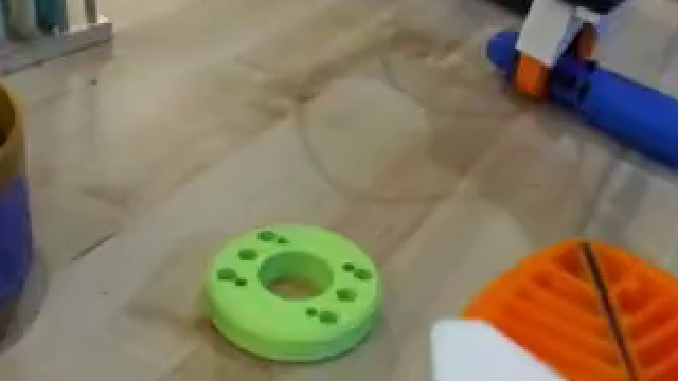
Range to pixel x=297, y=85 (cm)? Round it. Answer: The depth of pixel x=297, y=85 is 62 cm.
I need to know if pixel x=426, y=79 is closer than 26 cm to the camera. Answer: nope
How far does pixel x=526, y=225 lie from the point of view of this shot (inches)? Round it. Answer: The camera sees pixel x=526, y=225 at a depth of 19 in.
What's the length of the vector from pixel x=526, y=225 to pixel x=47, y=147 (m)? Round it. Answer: From pixel x=526, y=225 to pixel x=47, y=147 it is 0.31 m.
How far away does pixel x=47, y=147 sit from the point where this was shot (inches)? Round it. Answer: Looking through the camera, pixel x=47, y=147 is about 20 in away.
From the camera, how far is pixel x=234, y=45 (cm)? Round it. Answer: Pixel x=234, y=45 sits 66 cm from the camera.
